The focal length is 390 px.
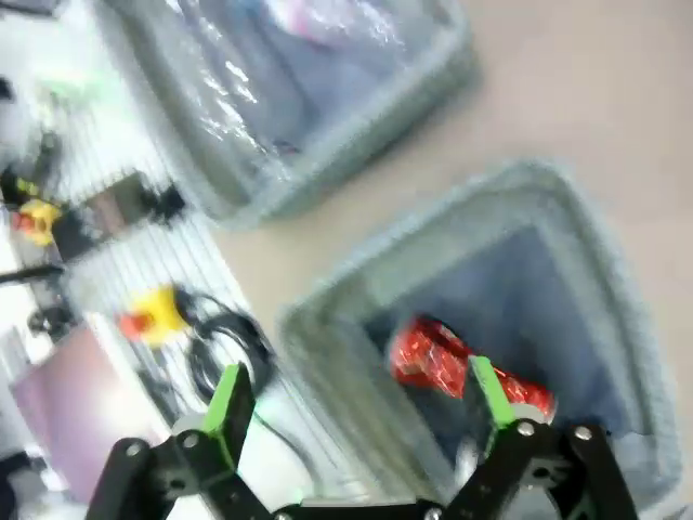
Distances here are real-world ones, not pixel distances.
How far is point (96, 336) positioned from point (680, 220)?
0.82 m

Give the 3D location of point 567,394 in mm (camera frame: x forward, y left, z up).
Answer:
(273, -180, -103)

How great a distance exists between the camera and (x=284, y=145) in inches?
12.63

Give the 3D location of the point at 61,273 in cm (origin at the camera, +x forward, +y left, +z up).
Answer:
(49.5, 44.3, -0.8)

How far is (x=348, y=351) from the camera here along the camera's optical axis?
0.33 meters

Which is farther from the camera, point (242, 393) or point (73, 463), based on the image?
point (73, 463)

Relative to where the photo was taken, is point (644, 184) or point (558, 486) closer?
point (558, 486)

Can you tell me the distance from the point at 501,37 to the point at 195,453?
0.33 metres

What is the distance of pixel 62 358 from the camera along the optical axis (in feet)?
1.94

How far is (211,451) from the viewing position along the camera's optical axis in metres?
0.10

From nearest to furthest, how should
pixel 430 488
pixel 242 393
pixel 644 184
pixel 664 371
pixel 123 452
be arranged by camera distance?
pixel 123 452 → pixel 242 393 → pixel 664 371 → pixel 644 184 → pixel 430 488

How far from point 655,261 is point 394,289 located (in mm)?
218

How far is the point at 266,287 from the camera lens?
0.36 meters

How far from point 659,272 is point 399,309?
221mm

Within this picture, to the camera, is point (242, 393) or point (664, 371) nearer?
point (242, 393)

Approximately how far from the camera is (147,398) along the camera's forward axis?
0.59m

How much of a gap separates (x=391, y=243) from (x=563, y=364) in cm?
17.6

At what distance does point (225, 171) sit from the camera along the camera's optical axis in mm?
306

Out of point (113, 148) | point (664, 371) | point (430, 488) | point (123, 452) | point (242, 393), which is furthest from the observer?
point (113, 148)

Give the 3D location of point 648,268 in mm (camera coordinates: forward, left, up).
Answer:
(245, -237, 0)

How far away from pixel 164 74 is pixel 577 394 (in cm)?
45.4

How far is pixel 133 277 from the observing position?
2.010ft

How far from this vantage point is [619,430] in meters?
0.26
